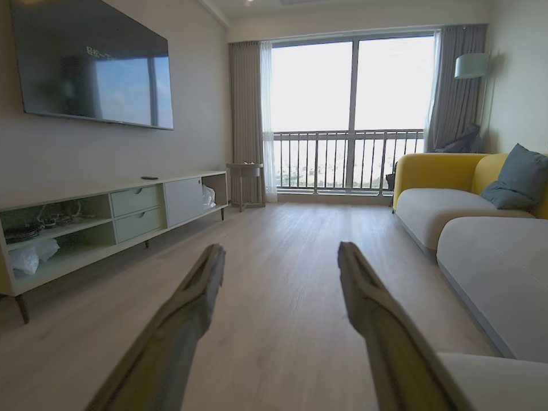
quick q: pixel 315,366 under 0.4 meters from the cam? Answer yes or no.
No
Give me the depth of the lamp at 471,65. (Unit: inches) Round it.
Approx. 110 inches
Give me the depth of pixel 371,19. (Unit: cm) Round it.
Approx. 314 centimeters
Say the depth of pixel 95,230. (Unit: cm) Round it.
Approx. 154 centimeters
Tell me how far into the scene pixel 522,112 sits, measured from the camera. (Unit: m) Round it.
Approx. 2.23 meters
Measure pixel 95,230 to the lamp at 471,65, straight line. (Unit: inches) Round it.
Approx. 142 inches
